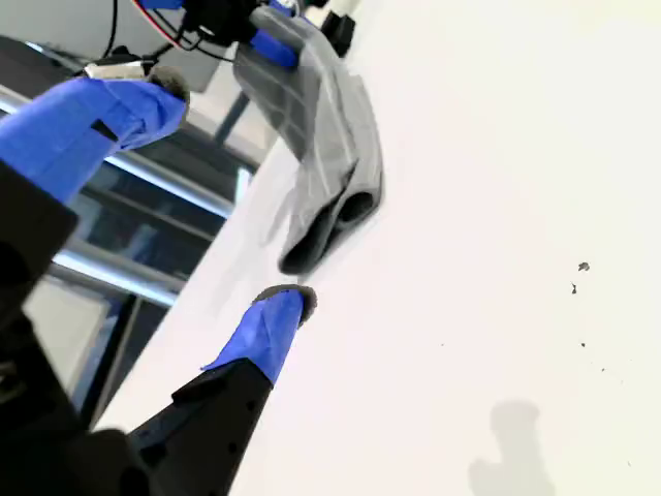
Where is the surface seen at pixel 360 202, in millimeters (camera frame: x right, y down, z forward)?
(19, -32, 328)

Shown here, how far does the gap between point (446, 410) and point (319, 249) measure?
0.581ft

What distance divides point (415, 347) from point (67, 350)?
6.369ft

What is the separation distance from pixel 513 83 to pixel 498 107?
14 mm

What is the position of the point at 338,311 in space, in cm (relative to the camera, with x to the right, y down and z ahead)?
(0.2, 4.1, 29.6)

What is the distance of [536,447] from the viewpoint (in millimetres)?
152

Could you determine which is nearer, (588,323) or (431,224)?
(588,323)

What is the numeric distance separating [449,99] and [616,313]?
7.34 inches

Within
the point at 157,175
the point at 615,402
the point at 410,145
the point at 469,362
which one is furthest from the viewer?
the point at 157,175

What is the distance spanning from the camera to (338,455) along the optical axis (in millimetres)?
231

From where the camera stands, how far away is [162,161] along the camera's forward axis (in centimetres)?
218.0

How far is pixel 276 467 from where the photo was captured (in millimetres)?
274

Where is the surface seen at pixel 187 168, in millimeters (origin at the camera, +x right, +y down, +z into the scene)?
(-702, -376, 2236)

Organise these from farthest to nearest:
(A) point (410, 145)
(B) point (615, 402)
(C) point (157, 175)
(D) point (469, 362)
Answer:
(C) point (157, 175) → (A) point (410, 145) → (D) point (469, 362) → (B) point (615, 402)

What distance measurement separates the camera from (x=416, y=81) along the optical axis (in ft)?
1.154

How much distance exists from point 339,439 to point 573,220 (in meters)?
0.150

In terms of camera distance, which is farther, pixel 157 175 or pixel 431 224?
pixel 157 175

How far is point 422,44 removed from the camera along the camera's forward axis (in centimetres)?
37.1

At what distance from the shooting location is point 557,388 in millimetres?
155

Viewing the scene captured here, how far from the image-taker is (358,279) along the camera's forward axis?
0.959 ft

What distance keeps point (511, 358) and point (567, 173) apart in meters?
0.079

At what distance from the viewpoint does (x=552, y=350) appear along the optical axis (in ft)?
0.535
